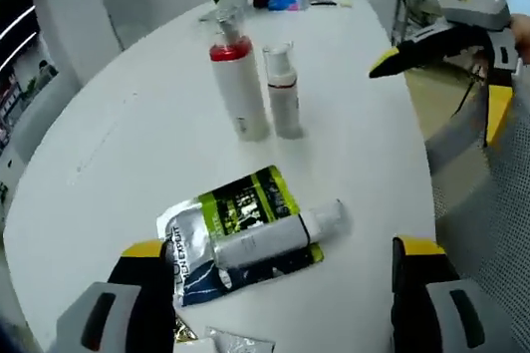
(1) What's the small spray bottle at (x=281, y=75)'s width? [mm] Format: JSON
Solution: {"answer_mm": 29}
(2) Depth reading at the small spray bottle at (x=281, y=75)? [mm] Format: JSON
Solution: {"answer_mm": 199}
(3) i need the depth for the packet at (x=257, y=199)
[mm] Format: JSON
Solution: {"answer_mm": 217}
